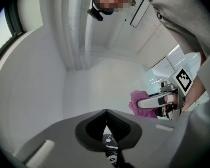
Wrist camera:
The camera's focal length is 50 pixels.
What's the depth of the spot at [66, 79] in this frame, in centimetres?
It's about 106.2 cm away.

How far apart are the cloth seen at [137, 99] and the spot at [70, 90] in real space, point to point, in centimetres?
Looks like 115.0 cm.

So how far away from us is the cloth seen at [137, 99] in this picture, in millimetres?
I'd say 153 mm.

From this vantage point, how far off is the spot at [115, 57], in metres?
Around 1.951 m.

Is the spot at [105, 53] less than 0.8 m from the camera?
no

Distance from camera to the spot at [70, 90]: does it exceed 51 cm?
yes

